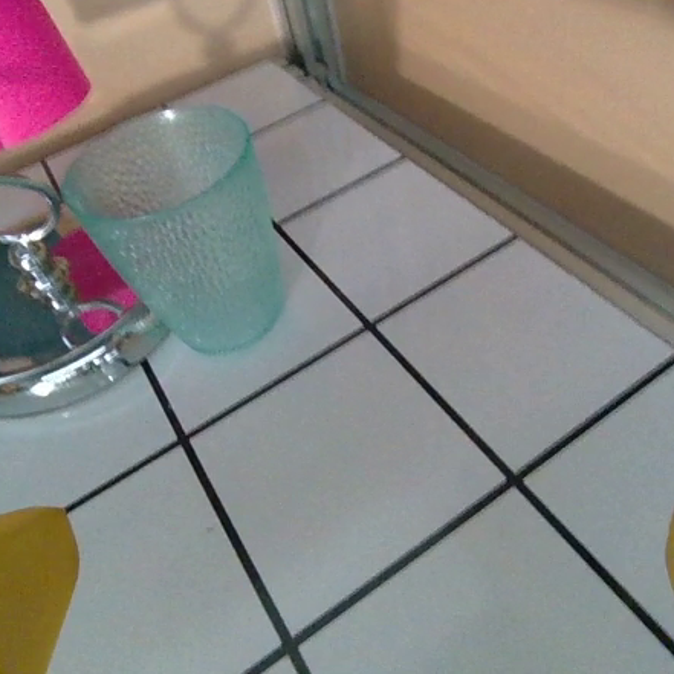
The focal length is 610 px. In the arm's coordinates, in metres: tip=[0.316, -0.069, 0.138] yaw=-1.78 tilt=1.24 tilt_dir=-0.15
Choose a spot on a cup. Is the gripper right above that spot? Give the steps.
Cup: pixel (164, 191)
Going straight down, the gripper lands: below the image
Offset right in the image ≈ -0.099 m
Offset up in the image ≈ 0.193 m
Image right, in the arm's axes = (cos(yaw), sin(yaw)) = (cos(-1.78), sin(-1.78)) = (-0.208, -0.978)
Image up, in the arm's axes = (-sin(yaw), cos(yaw)) = (0.978, -0.208)
Move = offset right × image right + offset up × image up = -0.099 × (-0.208, -0.978) + 0.193 × (0.978, -0.208) = (0.209, 0.057) m
Goal = tip + move = (0.316, -0.069) + (0.209, 0.057) = (0.525, -0.012) m
Distance to move = √(0.209² + 0.057²) = 0.217 m
Lined up (within 0.02 m)? 0.217 ≥ 0.02, so no
